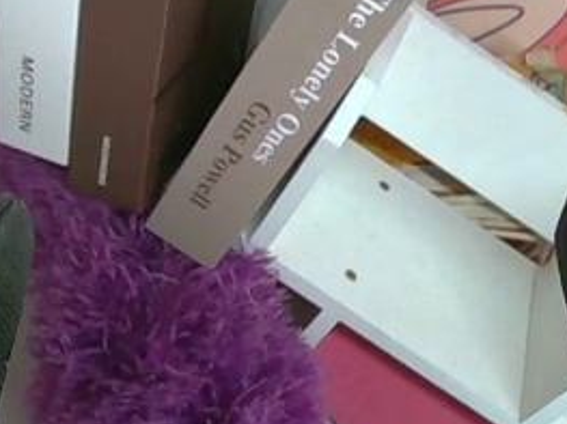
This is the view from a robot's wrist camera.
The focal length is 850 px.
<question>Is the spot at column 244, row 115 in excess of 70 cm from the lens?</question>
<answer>Nope</answer>
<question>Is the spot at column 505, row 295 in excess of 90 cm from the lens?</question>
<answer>Nope</answer>
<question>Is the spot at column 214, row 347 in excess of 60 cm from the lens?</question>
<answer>Nope</answer>
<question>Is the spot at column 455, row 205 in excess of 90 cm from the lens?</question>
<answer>Nope</answer>
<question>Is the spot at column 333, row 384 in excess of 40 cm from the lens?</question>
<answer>Yep</answer>
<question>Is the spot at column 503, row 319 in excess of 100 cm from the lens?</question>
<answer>Nope</answer>
